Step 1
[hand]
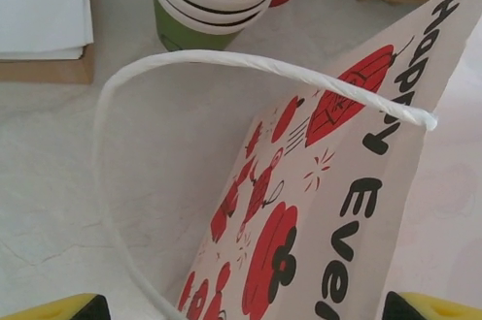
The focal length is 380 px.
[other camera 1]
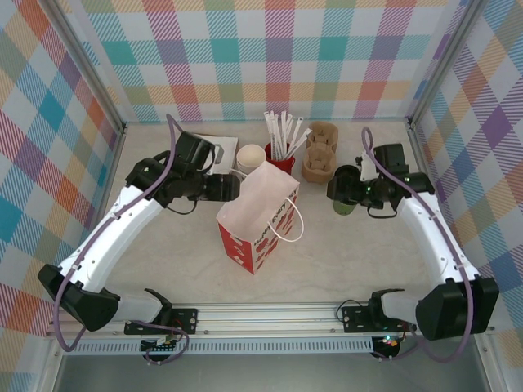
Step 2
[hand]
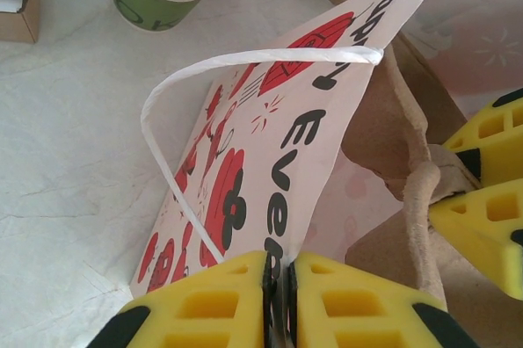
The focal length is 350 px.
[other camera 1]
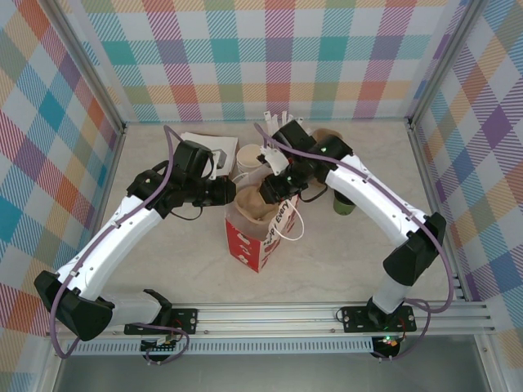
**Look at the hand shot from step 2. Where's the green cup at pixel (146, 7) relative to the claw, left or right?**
left

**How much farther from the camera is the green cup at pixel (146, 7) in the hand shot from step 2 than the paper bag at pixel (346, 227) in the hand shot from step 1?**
0.147 m

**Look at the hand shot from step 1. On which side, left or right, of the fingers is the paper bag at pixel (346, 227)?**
right

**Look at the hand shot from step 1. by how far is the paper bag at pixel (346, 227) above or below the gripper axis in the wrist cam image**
up: 0.006 m

